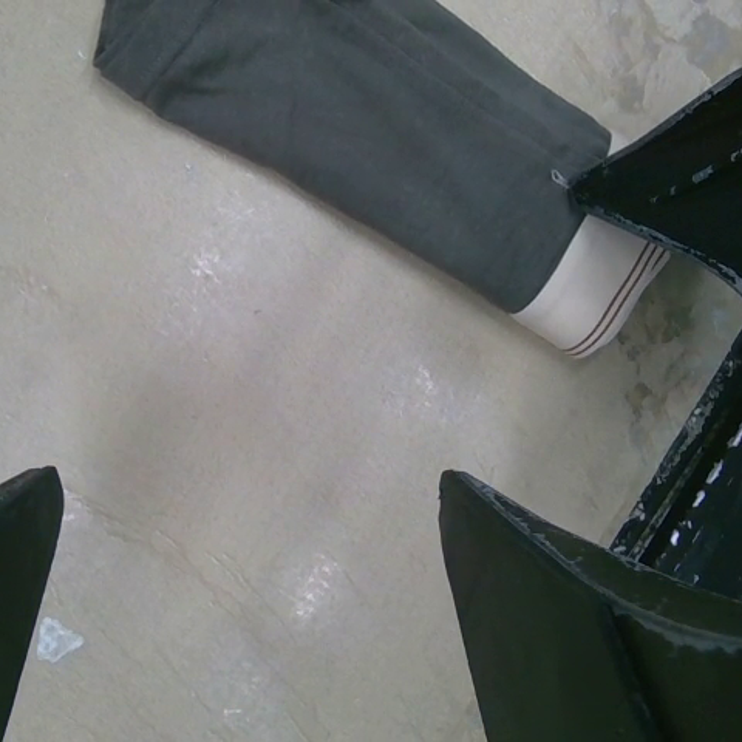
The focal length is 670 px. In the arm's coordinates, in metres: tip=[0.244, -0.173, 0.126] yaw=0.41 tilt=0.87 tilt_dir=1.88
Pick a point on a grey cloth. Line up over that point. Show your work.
Grey cloth: at (351, 91)
Going straight down, the gripper lands at: (227, 442)
Gap right in the image ≈ 0.046 m
Gap up in the image ≈ 0.136 m
Image right, in the arm's axes = (cos(yaw), sin(yaw)) = (cos(0.41), sin(0.41)) = (0.917, 0.399)
Image up, in the arm's axes = (-sin(yaw), cos(yaw)) = (-0.399, 0.917)
Move = gap right · image right + gap up · image up = 0.046 · (0.917, 0.399) + 0.136 · (-0.399, 0.917) = (-0.012, 0.143) m
New position = tip + move = (0.244, -0.173) + (-0.012, 0.143) = (0.232, -0.030) m
Distance to move = √((-0.012)² + 0.143²) = 0.144 m
Lined up before the move (within 0.02 m)? 0.144 ≥ 0.02, so no
